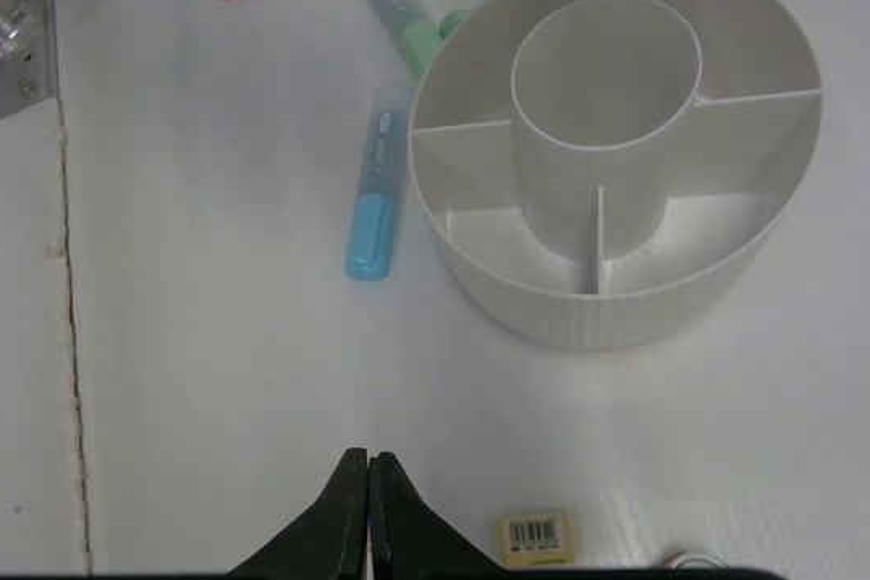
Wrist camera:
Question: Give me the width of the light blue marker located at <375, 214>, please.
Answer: 0.023 metres.

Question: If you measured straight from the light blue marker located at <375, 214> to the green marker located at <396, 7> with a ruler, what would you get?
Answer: 0.148 metres.

